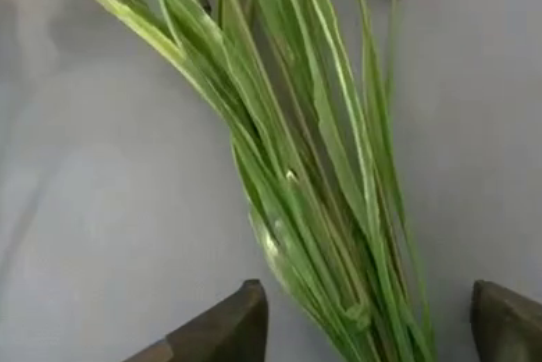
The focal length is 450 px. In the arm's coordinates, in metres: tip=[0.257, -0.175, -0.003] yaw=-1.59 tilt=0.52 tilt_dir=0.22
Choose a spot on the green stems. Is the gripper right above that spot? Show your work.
Green stems: at (341, 258)
Spot straight below the gripper: (372, 299)
Offset right in the picture ~ -0.007 m
Offset up in the picture ~ 0.009 m
Picture right, in the arm's axes = (cos(yaw), sin(yaw)) = (cos(-1.59), sin(-1.59)) = (-0.019, -1.000)
Picture up, in the arm's axes = (-sin(yaw), cos(yaw)) = (1.000, -0.019)
Move = offset right * picture right + offset up * picture up = -0.007 * (-0.019, -1.000) + 0.009 * (1.000, -0.019) = (0.009, 0.007) m
Target = tip + move = (0.257, -0.175) + (0.009, 0.007) = (0.266, -0.168) m
Length of the move = sqrt(0.009**2 + 0.007**2) = 0.011 m
Lined up (within 0.02 m)? 0.011 < 0.02, so yes
